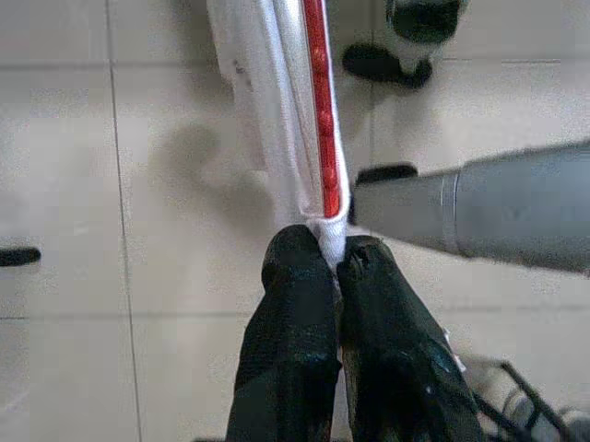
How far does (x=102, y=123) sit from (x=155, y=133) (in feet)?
0.37

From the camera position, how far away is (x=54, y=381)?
0.86m

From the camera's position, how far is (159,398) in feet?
2.85

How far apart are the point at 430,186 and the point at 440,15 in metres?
0.26

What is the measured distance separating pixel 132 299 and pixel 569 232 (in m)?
0.83

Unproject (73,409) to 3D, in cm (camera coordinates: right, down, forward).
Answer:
(-53.2, 44.0, 87.6)

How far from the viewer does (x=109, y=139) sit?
2.561 ft

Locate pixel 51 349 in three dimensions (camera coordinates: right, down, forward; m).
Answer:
(-0.570, 0.292, 0.853)

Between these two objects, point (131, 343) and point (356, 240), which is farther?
point (131, 343)

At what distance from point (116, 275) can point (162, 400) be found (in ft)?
1.03

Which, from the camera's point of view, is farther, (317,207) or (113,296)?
(113,296)

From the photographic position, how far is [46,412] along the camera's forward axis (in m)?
0.88

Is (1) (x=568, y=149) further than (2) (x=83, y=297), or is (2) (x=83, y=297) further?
(2) (x=83, y=297)

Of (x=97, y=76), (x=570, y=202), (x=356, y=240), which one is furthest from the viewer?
(x=97, y=76)

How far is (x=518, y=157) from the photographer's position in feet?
0.88

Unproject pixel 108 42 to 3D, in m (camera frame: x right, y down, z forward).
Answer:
(-0.386, -0.363, 0.749)

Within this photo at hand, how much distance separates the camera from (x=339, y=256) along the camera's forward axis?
0.08m

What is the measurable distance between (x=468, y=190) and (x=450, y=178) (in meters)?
0.03

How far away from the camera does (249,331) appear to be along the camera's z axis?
69 millimetres

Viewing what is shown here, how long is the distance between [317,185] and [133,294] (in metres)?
0.85

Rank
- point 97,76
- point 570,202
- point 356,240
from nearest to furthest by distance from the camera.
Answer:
1. point 356,240
2. point 570,202
3. point 97,76

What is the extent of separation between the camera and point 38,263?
82.4 centimetres

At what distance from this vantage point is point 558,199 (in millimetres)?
231
